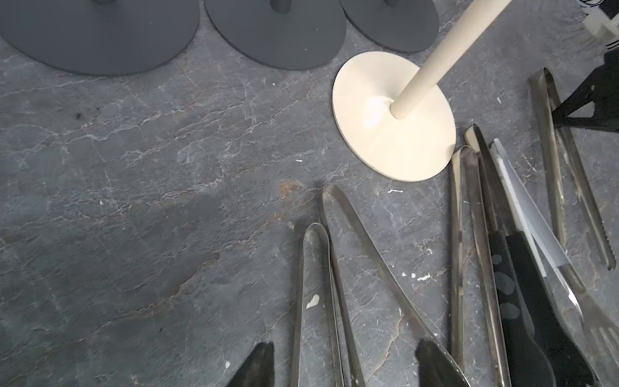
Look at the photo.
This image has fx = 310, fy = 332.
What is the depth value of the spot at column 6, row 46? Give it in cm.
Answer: About 23 cm from the camera.
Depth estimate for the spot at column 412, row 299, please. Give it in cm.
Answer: Somewhere near 25 cm.
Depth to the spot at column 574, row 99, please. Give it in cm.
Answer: The spot at column 574, row 99 sits about 34 cm away.
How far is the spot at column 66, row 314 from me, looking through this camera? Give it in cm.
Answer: 20 cm from the camera.
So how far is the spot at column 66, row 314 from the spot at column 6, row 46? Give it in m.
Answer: About 0.18 m.
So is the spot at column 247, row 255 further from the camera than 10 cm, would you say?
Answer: Yes.
